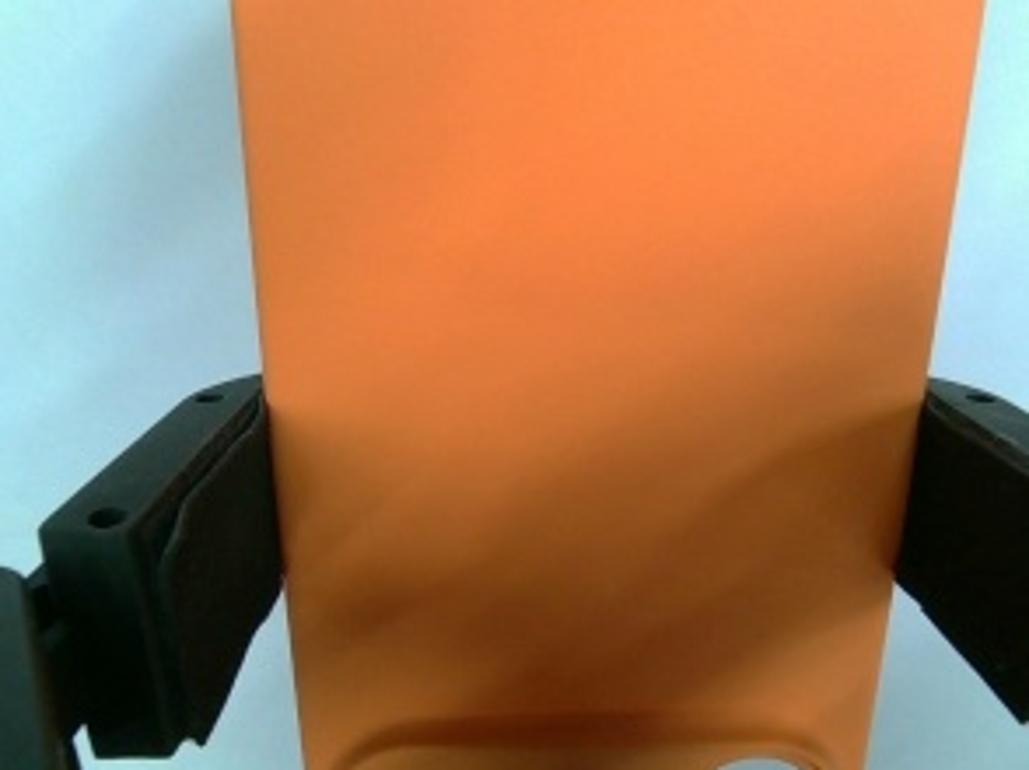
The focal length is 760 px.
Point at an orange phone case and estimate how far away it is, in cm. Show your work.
Location: (603, 201)
Endpoints: (274, 420), (911, 420)
Apparent size = 911 - 274 = 637 px
Real size ~ 6.8 cm
Depth = focal length * real size / apparent size = 760 * 6.8 / 637 = 8.1 cm
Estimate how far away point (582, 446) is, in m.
0.081
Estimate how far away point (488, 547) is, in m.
0.084
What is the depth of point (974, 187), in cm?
14.6
